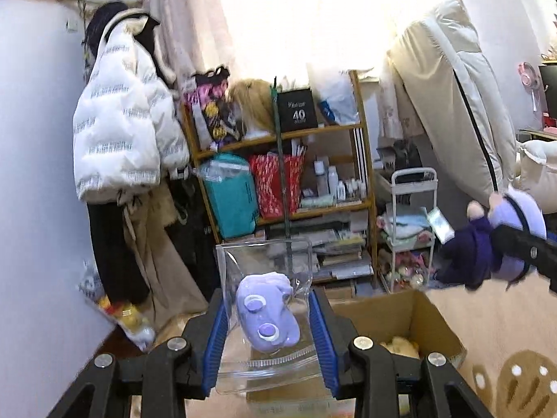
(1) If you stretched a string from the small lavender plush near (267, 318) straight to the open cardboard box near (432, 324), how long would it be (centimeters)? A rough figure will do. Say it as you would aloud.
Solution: twenty-eight centimetres
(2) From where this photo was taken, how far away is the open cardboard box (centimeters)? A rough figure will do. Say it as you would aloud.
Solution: twenty-seven centimetres
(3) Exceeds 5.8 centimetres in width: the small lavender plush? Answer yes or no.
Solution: no
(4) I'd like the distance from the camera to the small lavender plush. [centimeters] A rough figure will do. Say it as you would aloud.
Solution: eleven centimetres
